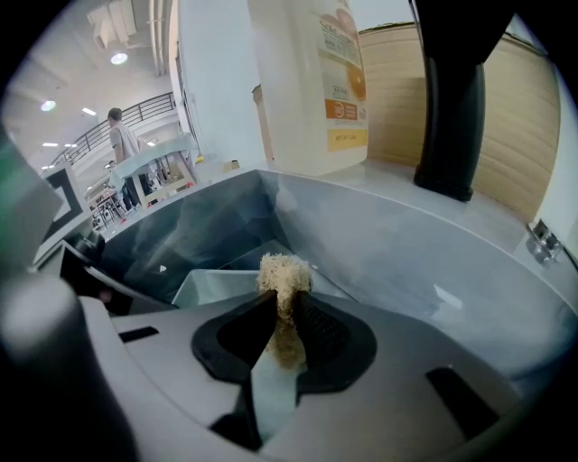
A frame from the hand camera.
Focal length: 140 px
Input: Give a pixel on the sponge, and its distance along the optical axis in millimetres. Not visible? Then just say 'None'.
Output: (284, 270), 116 millimetres
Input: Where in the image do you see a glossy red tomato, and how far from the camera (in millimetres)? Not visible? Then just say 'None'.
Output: None
